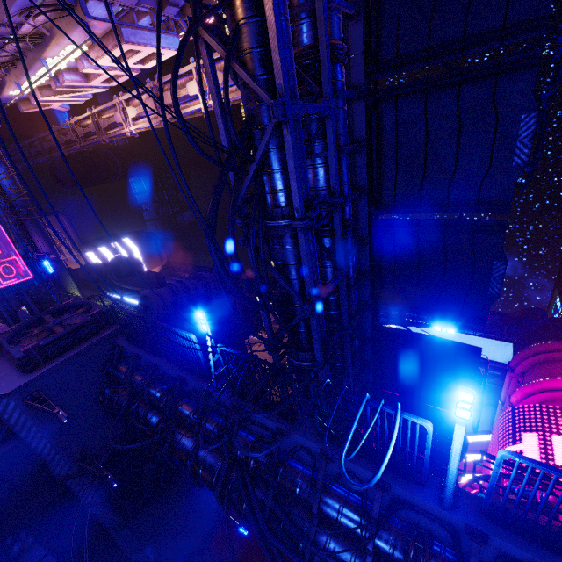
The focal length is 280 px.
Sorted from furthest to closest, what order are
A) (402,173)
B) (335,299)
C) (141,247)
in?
(141,247) > (335,299) > (402,173)

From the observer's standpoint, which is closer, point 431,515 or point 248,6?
point 248,6

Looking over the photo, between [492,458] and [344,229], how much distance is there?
25.0 ft

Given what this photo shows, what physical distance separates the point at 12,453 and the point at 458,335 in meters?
42.4

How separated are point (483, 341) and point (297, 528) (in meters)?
36.6

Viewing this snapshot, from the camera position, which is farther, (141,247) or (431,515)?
(141,247)

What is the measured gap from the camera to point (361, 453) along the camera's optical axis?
7473 mm

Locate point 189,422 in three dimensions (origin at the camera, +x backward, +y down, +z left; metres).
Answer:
(-10.94, 5.52, 3.57)

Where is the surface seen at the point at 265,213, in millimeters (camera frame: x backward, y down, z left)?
(-7746, -1852, 424)

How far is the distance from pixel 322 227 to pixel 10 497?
20.0m

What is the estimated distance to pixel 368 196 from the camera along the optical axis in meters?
10.4

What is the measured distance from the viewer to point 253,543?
22.5 meters

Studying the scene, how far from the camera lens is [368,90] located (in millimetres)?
9109

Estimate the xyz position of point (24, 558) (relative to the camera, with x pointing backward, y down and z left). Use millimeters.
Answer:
(-13305, 13118, 12161)

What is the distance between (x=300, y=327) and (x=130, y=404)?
9.47 metres

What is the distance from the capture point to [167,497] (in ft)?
65.7

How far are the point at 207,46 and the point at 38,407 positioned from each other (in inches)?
574

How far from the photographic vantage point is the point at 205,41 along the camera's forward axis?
6.33 m

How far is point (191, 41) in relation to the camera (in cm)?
6981

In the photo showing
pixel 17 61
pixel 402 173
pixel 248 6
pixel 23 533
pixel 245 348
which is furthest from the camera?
pixel 245 348

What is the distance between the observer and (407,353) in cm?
1320

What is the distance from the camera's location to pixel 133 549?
712 inches

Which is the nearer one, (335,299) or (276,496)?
(276,496)
